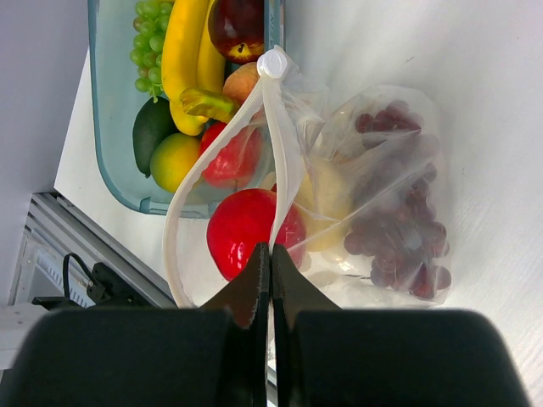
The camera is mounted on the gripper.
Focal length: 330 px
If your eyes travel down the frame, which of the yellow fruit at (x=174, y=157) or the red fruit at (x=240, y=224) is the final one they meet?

the red fruit

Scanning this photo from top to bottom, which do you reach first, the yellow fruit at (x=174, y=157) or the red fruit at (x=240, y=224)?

the yellow fruit

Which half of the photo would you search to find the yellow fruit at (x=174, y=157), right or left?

left

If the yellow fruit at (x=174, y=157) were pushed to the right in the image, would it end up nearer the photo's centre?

yes

